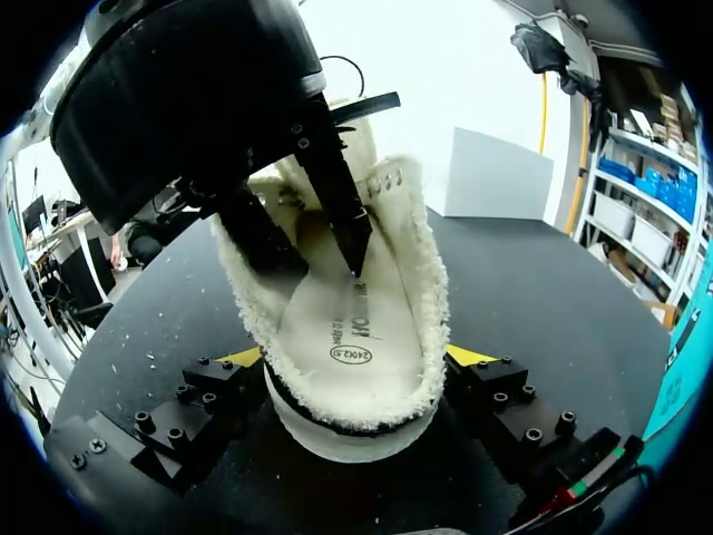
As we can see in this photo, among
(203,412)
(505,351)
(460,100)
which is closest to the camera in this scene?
(203,412)

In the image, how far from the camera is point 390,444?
6.3 cm

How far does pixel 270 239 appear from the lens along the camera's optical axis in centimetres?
11.9

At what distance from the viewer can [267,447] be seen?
0.075 metres

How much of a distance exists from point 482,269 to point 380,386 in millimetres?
181

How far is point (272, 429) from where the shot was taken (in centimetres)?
8.4

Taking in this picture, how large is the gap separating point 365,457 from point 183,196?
0.132m

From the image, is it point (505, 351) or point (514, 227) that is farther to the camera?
point (514, 227)

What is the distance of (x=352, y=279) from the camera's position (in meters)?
0.144

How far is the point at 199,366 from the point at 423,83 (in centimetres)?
160.4

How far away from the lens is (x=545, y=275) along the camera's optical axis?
0.204 metres

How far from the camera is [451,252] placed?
0.794 ft

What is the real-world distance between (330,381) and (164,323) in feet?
0.470

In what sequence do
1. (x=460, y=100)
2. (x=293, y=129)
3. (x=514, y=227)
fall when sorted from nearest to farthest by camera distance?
(x=293, y=129) < (x=514, y=227) < (x=460, y=100)

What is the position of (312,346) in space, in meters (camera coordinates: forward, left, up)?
(0.101, 0.021, -0.037)

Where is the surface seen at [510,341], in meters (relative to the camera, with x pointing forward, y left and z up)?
(0.131, -0.105, -0.053)

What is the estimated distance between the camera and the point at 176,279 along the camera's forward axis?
178 millimetres

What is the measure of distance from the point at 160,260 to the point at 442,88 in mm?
1612

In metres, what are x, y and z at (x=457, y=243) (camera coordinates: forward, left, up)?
(0.261, -0.118, 0.025)

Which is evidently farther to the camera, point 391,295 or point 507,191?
point 507,191

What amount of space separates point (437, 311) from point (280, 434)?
0.290 ft

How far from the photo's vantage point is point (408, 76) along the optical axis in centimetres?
106.0

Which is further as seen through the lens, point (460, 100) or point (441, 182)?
point (460, 100)
